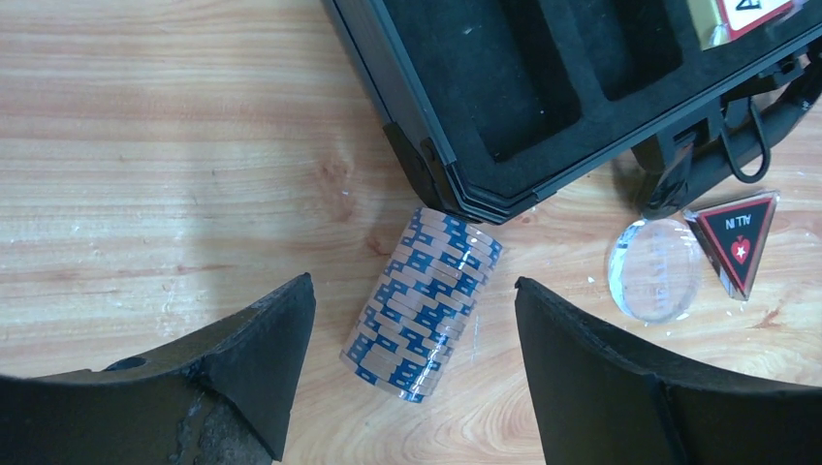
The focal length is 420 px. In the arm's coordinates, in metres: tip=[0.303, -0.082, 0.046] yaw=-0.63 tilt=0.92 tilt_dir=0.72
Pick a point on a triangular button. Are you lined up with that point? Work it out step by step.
Triangular button: at (729, 225)
Going straight down, the gripper lands at: (413, 284)
Offset right in the image ≈ 0.197 m
Offset up in the image ≈ 0.026 m
Image right, in the arm's axes = (cos(yaw), sin(yaw)) = (cos(-0.63), sin(-0.63)) = (0.808, -0.589)
Image up, in the arm's axes = (-sin(yaw), cos(yaw)) = (0.589, 0.808)
Move = offset right × image right + offset up × image up = 0.197 × (0.808, -0.589) + 0.026 × (0.589, 0.808) = (0.174, -0.095) m
New position = tip + move = (0.303, -0.082) + (0.174, -0.095) = (0.477, -0.177) m
Distance to move = √(0.174² + (-0.095)²) = 0.198 m
Lined up (within 0.02 m)? 0.198 ≥ 0.02, so no
